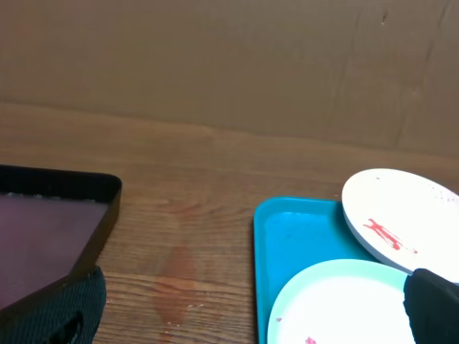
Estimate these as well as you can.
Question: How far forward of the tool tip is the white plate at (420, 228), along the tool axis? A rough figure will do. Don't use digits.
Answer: Two hundred fifty-six millimetres

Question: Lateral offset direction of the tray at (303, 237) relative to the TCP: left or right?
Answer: Right

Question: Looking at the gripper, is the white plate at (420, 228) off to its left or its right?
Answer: Right

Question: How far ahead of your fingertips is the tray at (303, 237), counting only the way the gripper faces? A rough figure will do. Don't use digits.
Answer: Two hundred twenty-one millimetres

